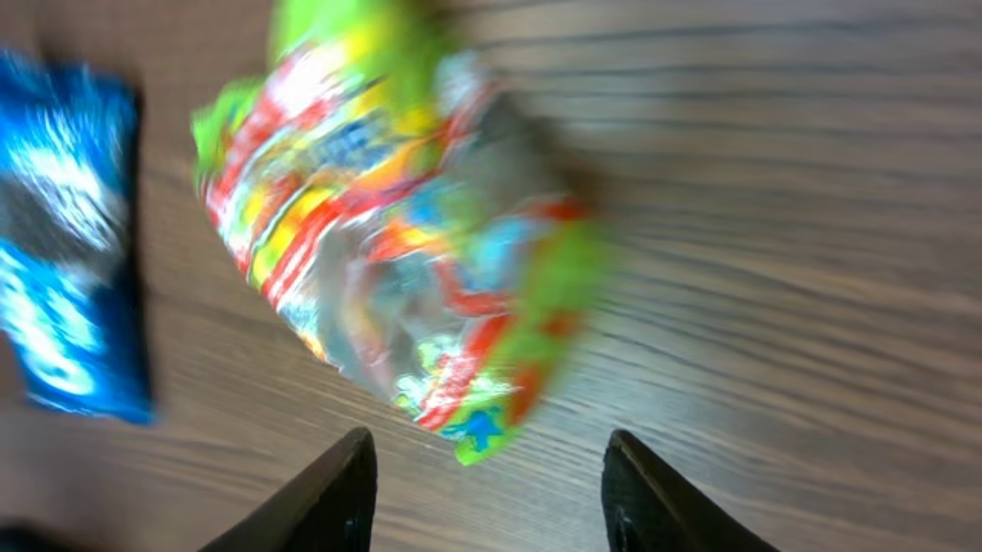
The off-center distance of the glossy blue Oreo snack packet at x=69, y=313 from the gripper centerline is 7.5 in to the left.
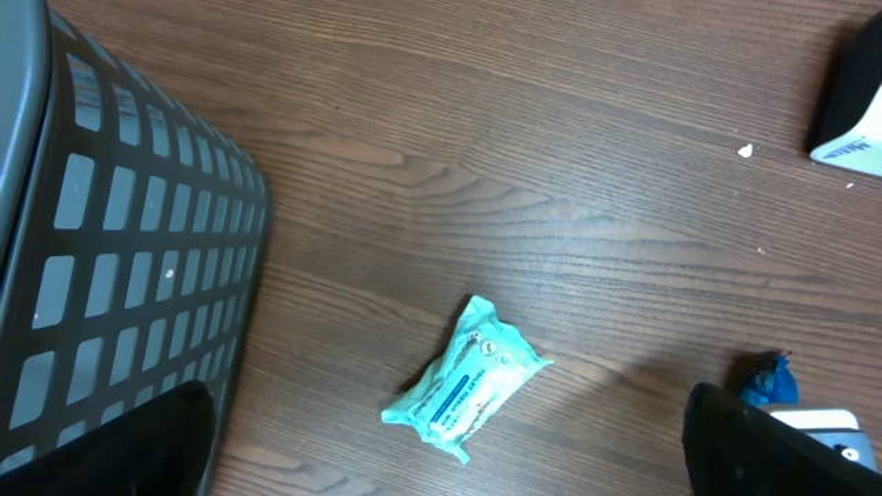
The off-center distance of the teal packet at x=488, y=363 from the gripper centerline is 1.4 in to the right.
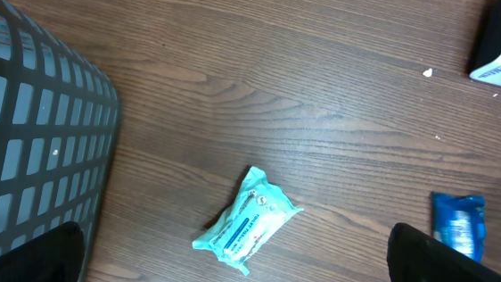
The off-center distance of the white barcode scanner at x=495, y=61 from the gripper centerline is 11.7 in to the right.
